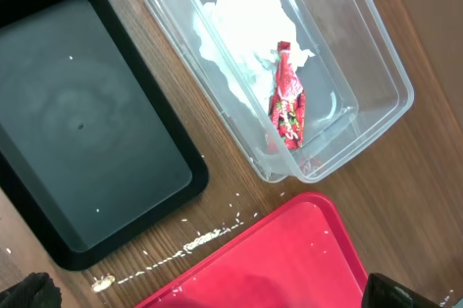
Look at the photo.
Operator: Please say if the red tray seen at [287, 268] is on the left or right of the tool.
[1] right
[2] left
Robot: 1
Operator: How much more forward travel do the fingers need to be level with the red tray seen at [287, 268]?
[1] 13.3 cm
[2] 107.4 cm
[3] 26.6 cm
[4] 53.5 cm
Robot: 3
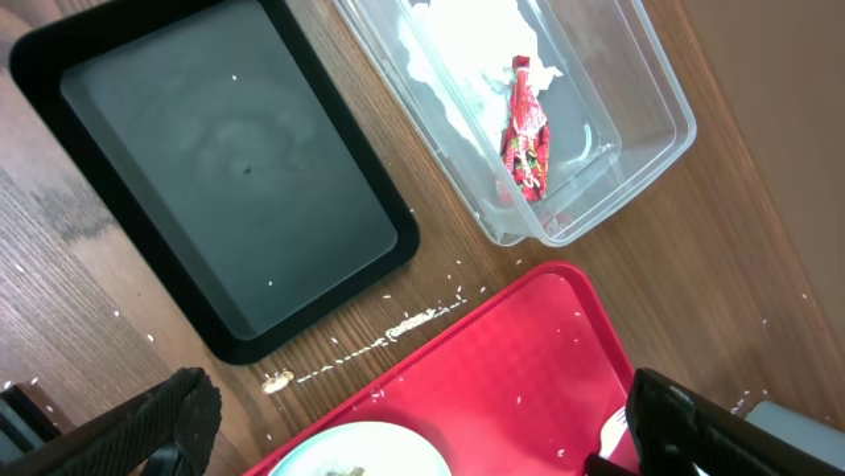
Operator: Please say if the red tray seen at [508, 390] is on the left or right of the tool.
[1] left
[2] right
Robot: 2
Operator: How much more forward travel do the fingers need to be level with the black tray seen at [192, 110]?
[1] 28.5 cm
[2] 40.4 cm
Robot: 1
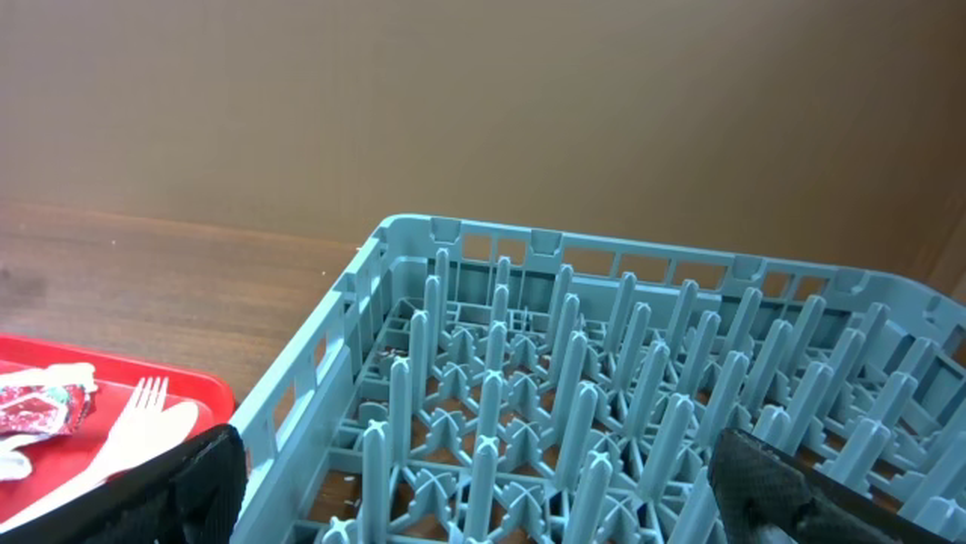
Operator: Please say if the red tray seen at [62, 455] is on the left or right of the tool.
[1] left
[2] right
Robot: 1
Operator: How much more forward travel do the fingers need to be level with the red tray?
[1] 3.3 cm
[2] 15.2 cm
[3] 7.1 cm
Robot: 2
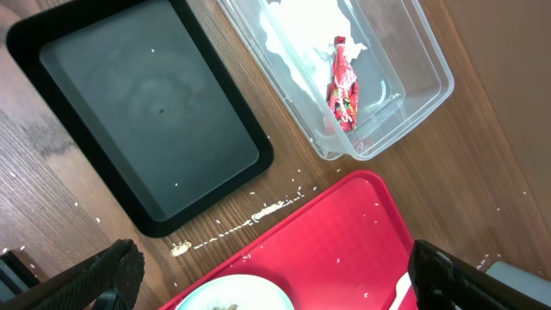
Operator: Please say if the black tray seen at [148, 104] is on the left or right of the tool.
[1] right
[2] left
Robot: 2
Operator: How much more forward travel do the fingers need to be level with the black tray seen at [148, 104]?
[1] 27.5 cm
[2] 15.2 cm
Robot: 1
